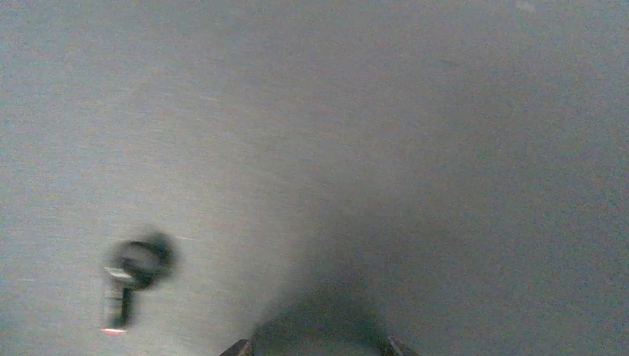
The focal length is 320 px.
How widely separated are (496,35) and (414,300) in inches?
4.20

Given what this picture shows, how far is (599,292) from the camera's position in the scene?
112 mm

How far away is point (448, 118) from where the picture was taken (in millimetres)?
121

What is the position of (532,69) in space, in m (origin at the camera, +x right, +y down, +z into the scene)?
(0.086, -0.043, 0.124)

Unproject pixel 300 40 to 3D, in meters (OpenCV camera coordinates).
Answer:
(-0.004, -0.054, 0.125)

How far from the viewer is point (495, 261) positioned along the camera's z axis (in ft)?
0.374

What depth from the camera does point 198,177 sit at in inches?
4.65

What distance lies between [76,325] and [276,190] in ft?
0.277

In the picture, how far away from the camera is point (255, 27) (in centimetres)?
12.6

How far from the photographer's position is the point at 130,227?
0.380ft

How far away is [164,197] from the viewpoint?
0.117 m

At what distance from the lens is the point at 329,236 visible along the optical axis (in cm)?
11.5

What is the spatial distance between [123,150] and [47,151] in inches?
1.15

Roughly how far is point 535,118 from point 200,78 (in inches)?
5.07

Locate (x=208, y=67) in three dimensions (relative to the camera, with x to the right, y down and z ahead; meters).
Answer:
(-0.039, -0.043, 0.124)

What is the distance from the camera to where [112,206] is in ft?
0.383

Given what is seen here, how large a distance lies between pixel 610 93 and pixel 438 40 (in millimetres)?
68

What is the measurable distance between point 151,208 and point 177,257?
2.0 cm
